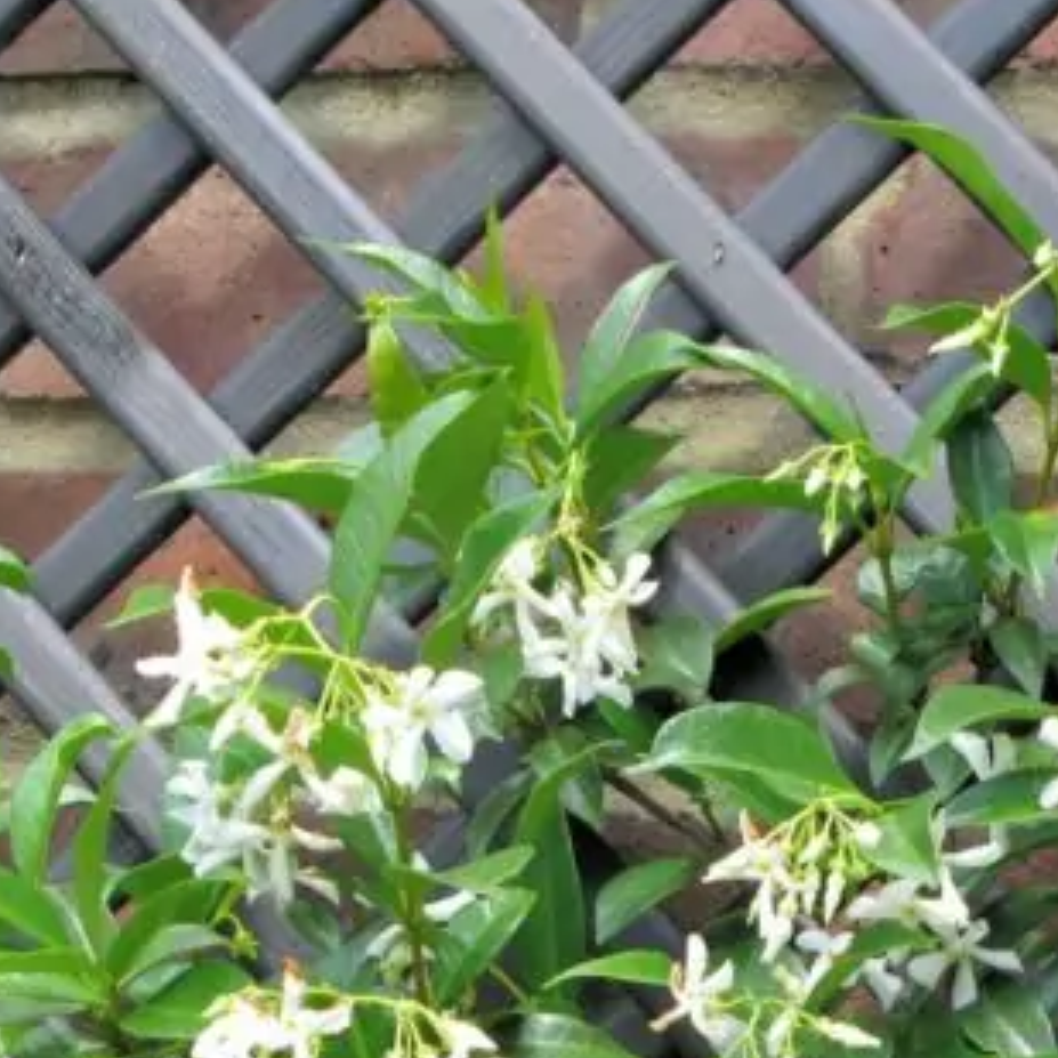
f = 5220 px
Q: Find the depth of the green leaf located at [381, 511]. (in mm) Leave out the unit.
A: 1204
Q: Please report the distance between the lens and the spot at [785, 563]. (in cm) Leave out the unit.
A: 132.1
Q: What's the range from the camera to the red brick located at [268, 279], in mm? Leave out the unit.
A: 1421
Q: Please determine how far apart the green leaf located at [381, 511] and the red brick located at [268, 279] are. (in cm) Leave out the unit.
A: 23.6
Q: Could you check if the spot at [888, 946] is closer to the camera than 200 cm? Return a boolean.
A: true
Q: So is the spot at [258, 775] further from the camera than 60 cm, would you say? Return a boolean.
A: true
